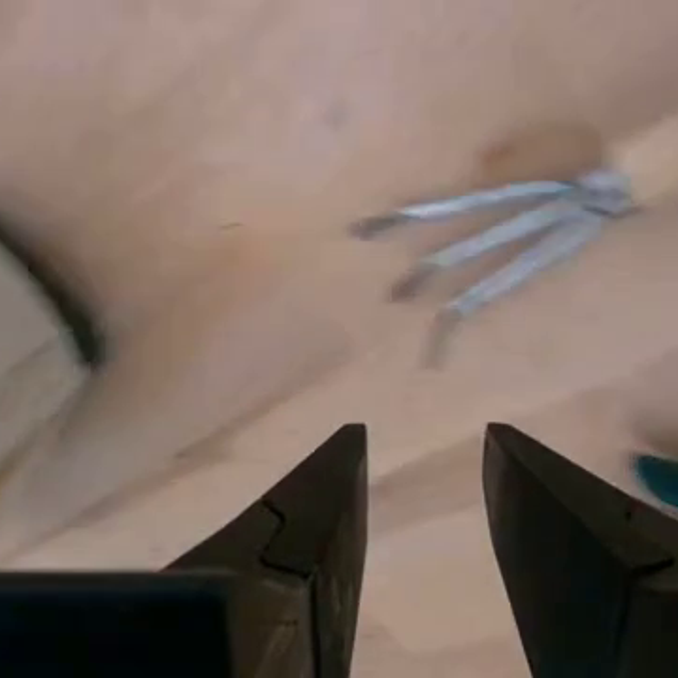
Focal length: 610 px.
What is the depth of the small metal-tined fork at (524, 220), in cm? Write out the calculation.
True size ≈ 7.0 cm
Edge pixels: (392, 296), (609, 172)
Size in pixels = √((609 − 392)² + (296 − 172)²) = 250 px
Distance = focal length × true size / size in pixels = 610 × 7.0 / 250 = 17.1 cm
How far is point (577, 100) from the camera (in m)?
0.145
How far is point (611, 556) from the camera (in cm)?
6.1
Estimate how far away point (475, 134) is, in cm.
15.6
